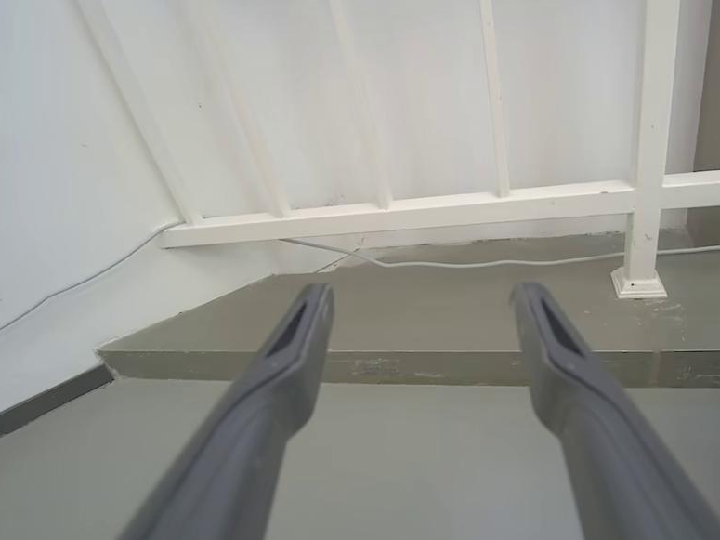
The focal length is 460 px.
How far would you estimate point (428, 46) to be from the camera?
0.81 m

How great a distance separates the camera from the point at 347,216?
0.77 m

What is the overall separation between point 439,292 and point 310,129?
1.451 feet

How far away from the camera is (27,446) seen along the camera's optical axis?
2.849ft

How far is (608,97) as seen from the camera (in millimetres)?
763

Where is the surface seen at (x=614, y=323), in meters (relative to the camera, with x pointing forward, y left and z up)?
(0.639, -0.375, -0.080)

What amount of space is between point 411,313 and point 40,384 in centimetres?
73.1

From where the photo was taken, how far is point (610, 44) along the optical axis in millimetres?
719

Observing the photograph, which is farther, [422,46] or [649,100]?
[422,46]

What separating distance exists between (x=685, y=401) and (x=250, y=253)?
32.82 inches

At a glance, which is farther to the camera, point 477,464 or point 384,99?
point 384,99

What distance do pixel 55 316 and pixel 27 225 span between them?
0.18 m

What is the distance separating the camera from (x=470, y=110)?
0.85m

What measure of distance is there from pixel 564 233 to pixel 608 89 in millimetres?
280

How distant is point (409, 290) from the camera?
86.0 centimetres

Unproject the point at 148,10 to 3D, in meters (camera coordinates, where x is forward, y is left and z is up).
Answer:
(0.767, 0.350, 0.430)

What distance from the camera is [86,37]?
74.8 centimetres

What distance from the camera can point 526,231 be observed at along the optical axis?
908 mm

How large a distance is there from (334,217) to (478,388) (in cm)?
36.3

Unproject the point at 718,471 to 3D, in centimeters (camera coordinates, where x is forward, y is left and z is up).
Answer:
(49.0, -41.9, -23.8)

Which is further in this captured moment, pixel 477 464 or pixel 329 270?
pixel 329 270
